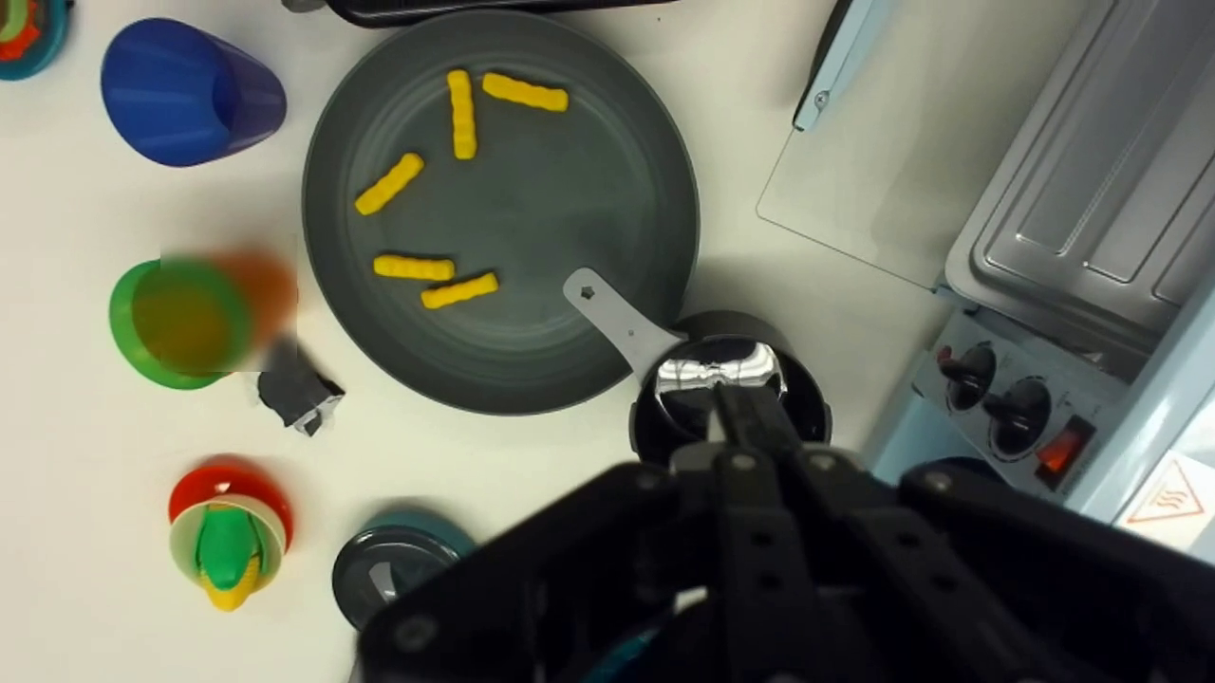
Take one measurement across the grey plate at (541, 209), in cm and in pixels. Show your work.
True size ~ 25.2 cm
Opposite edges: (303, 213), (699, 213)
Apparent size = 699 - 303 = 396 px
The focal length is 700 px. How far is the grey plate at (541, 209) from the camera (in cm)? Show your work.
Depth = focal length * true size / apparent size = 700 * 25.2 / 396 = 44.5 cm
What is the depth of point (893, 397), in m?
0.489
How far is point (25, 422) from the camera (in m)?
0.547
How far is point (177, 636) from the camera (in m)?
0.603
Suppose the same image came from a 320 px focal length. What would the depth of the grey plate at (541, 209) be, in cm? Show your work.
Depth = focal length * true size / apparent size = 320 * 25.2 / 396 = 20.4 cm
